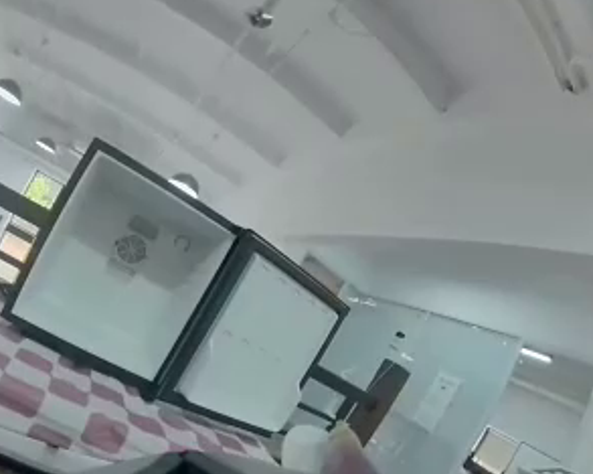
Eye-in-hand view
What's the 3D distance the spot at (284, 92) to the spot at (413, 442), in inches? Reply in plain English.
The Euclidean distance from the spot at (284, 92) to the spot at (413, 442) measures 167.7 in.
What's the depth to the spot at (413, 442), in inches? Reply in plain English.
The spot at (413, 442) sits 126.9 in from the camera.
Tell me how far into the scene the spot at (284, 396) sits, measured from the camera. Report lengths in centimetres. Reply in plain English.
The spot at (284, 396) appears at a camera distance of 81.1 cm.
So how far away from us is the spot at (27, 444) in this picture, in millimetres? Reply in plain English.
The camera sees the spot at (27, 444) at a depth of 731 mm.
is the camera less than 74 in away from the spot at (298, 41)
nope
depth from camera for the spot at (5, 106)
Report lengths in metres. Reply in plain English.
The spot at (5, 106) is at a depth of 3.244 m.
